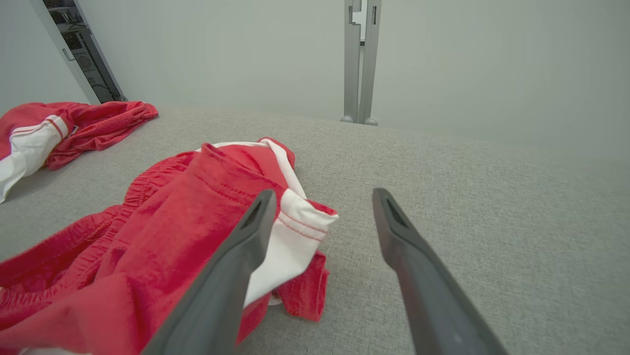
From the surface at (587, 231) to the surface at (499, 154) it is 4.9 inches.
The range from the camera to the surface at (531, 112) is 20.6 inches.
From the lens, the surface at (450, 142) is about 13.2 inches away.
The Euclidean distance from the surface at (531, 112) to the surface at (336, 193) measures 21.8 inches.
Looking through the camera, the surface at (336, 193) is about 9.7 inches away.
Of the surface at (499, 154) and the surface at (587, 231), the one with the larger depth is the surface at (499, 154).
Relative to the camera, the surface at (442, 227) sits at a depth of 8.2 inches.
A straight line from the surface at (442, 227) to the surface at (479, 49) would be 18.8 inches long.
